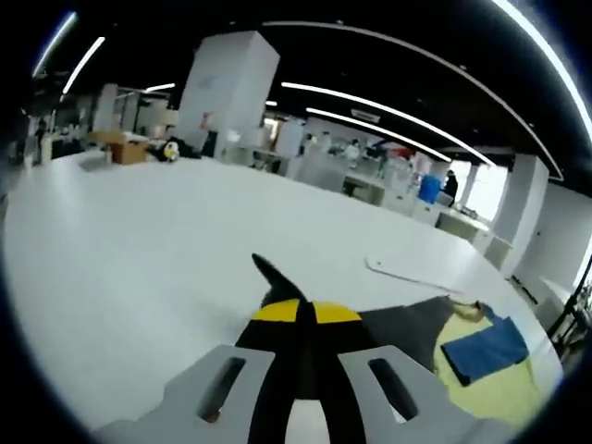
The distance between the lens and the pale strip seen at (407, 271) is 39 centimeters.
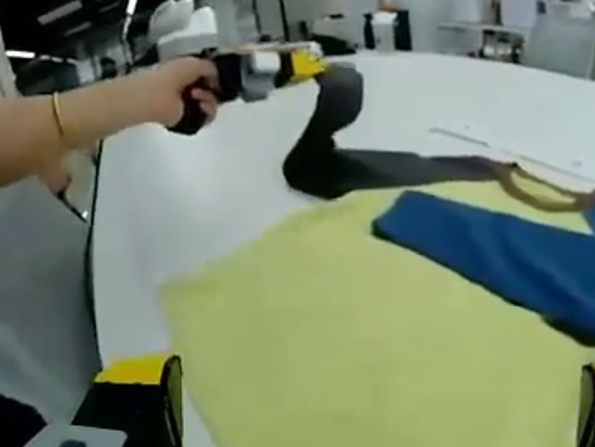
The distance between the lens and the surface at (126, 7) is 426 centimeters.
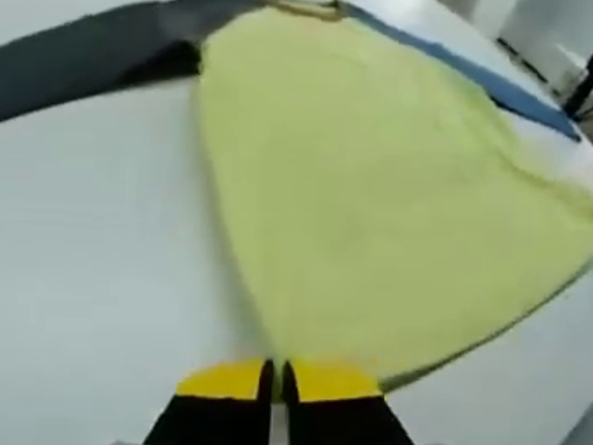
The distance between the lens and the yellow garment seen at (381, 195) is 22 centimeters.
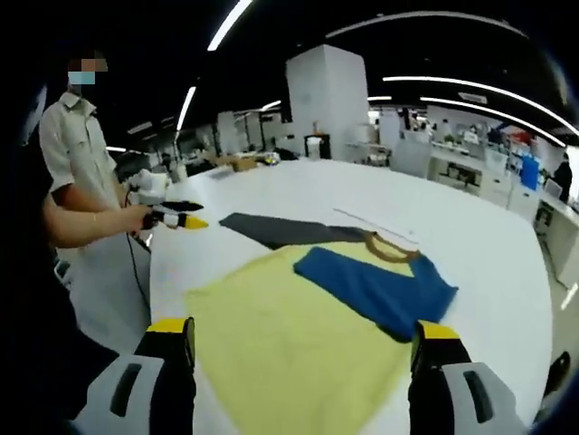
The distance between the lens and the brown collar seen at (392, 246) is 40 centimeters.
